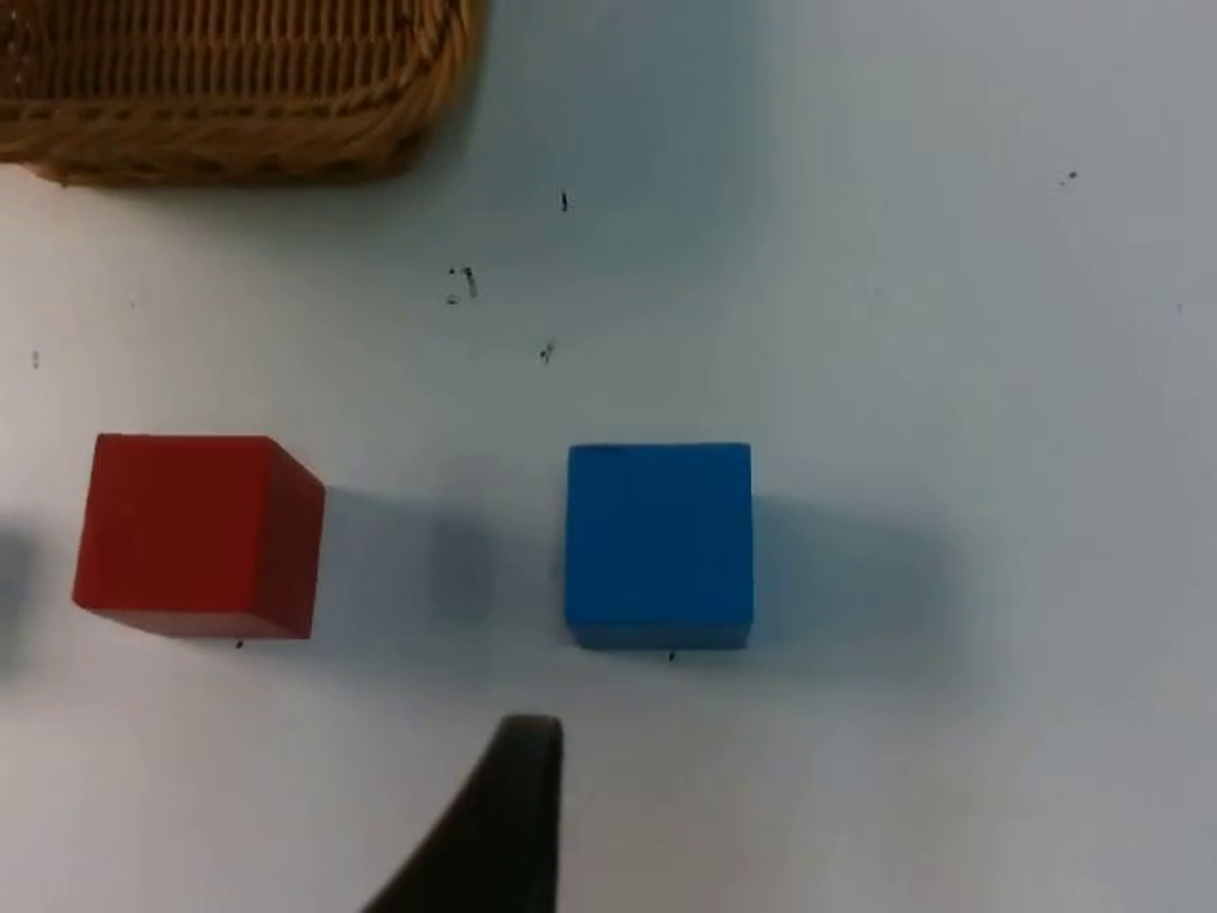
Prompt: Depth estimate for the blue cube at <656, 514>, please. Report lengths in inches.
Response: 12.3

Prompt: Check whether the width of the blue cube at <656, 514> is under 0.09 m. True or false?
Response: true

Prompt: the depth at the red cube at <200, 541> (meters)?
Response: 0.318

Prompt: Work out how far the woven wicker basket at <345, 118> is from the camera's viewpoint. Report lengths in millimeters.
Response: 336

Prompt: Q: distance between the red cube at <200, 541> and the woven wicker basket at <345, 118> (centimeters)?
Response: 12.7

